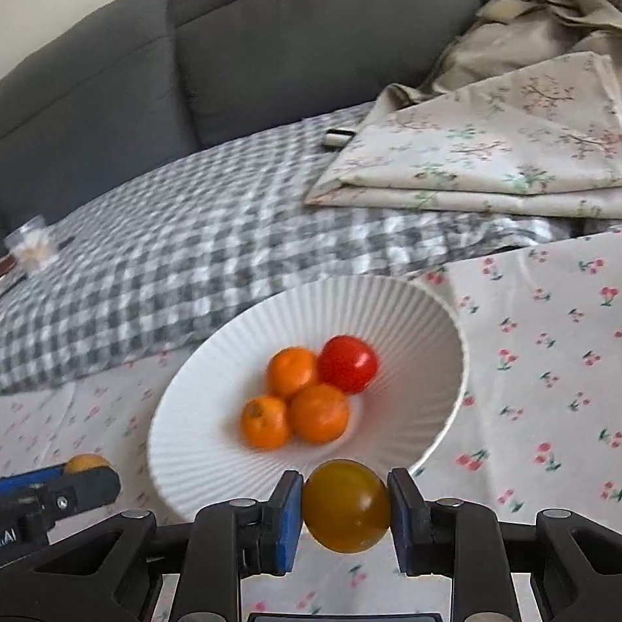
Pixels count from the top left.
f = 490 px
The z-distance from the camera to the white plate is 30.6 cm.
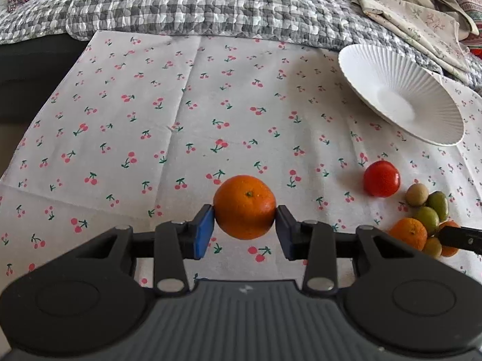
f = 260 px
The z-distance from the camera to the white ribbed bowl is 34.9 cm.
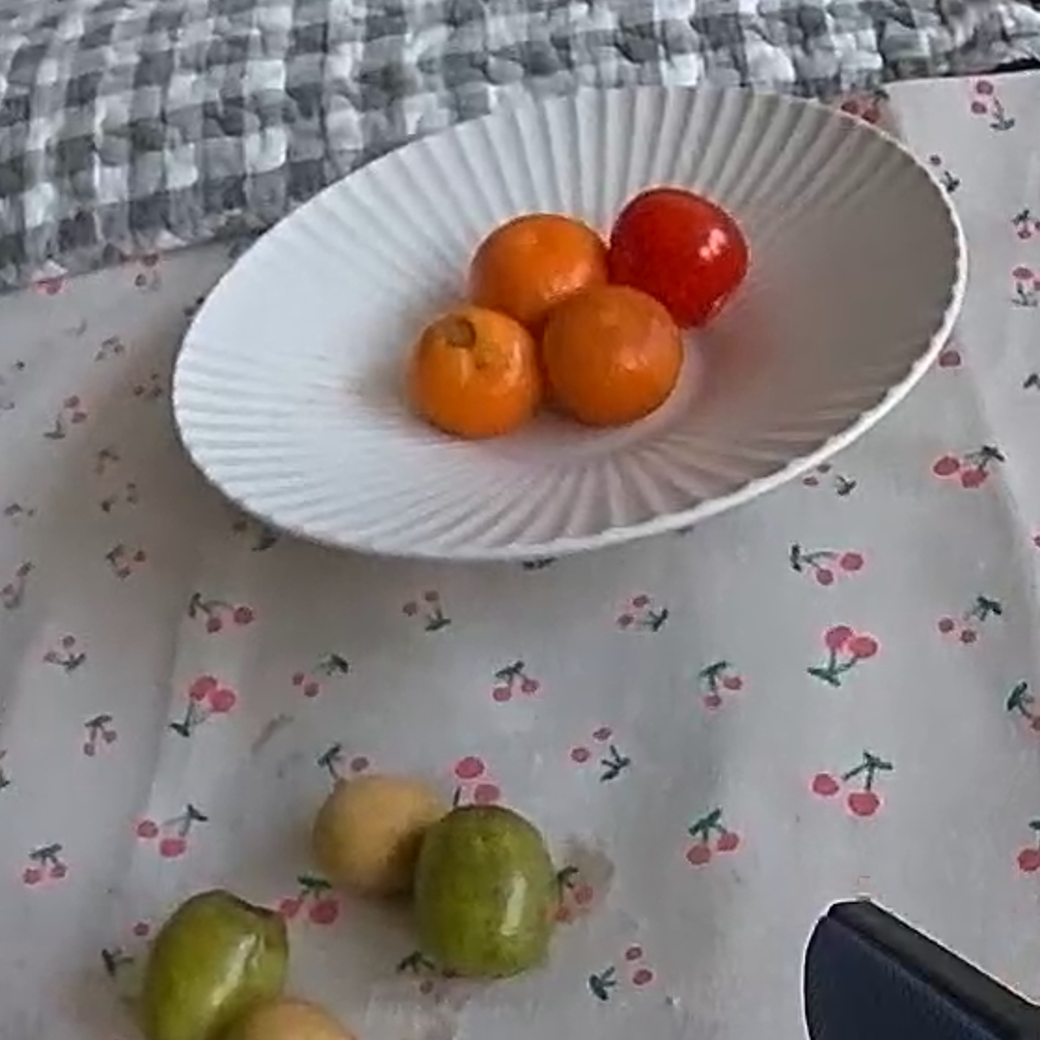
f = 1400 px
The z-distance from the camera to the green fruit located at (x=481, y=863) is 26.3 cm.
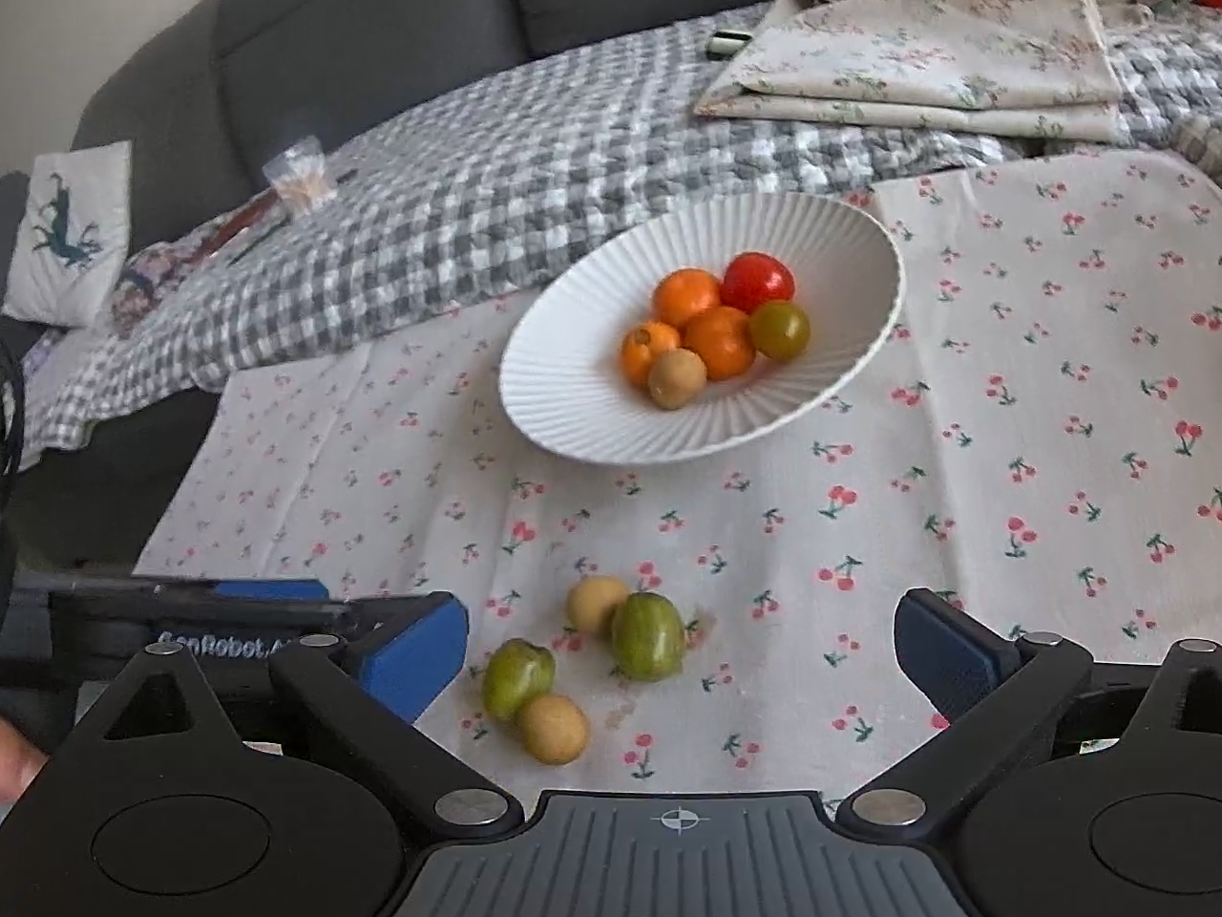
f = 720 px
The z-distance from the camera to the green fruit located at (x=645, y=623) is 26.1 cm.
